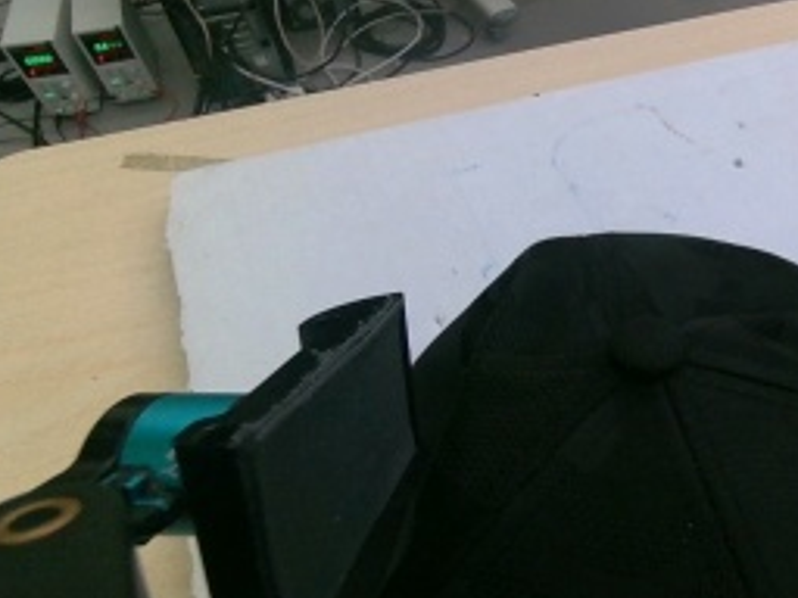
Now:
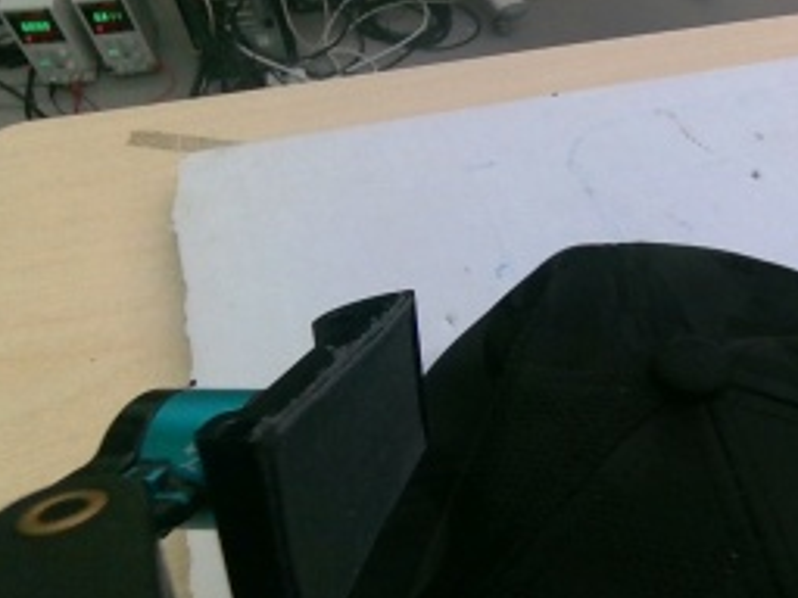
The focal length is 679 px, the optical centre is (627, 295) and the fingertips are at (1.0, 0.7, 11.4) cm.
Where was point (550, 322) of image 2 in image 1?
[516, 312]
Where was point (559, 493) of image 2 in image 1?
[520, 474]
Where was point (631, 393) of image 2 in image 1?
[589, 376]
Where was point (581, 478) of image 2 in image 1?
[541, 458]
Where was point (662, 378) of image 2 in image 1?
[618, 359]
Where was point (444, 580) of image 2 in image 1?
[413, 564]
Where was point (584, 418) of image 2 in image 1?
[544, 402]
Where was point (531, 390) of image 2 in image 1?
[494, 378]
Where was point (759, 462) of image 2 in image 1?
[714, 436]
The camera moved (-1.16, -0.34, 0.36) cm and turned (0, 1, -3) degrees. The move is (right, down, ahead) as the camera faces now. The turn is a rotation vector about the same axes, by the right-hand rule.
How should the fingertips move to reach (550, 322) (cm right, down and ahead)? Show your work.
Same point in image 1: (516, 312)
Lens distortion: small
Corrected for the turn = (516, 312) rotated by (0, -1, 3) degrees = (503, 306)
Shift in x = 503 − 550 = -47 px
Pixels from centre = 503 − 627 = -124 px
Depth = (focal length × move right − pixels from centre × move ahead) / shift = (679 × (-1.16) − (-124) × 0.36) / (-47) = (-787.64 − (-44.64)) / (-47) = -743 / (-47) = 15.8 cm
Right of the camera = (x − centre x) × depth / focal length = (550 − 627) × 15.8 / 679 = -1.8 cm
Down from the camera = (y − centre y) × depth / focal length = (322 − 295) × 15.8 / 679 = 0.6 cm
Offset = (right, down, depth) − fingertips = (-1.8, 0.6, 15.8) − (1.0, 0.7, 11.4) = (-2.8, -0.1, 4.4) cm
Between the fingers? no
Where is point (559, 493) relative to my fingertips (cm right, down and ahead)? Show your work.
Same point in image 1: (520, 474)
Lens distortion: small
Corrected for the turn = (520, 474) rotated by (0, -1, 3) degrees = (499, 468)
Shift in x = 499 − 559 = -60 px
Pixels from centre = 499 − 627 = -128 px
Depth = (focal length × move right − pixels from centre × move ahead) / shift = (679 × (-1.16) − (-128) × 0.36) / (-60) = (-787.64 − (-46.08)) / (-60) = -741.56 / (-60) = 12.4 cm
Right of the camera = (x − centre x) × depth / focal length = (559 − 627) × 12.4 / 679 = -1.2 cm
Down from the camera = (y − centre y) × depth / focal length = (493 − 295) × 12.4 / 679 = 3.6 cm
Offset = (right, down, depth) − fingertips = (-1.2, 3.6, 12.4) − (1.0, 0.7, 11.4) = (-2.2, 2.9, 1.0) cm
Between the fingers? no
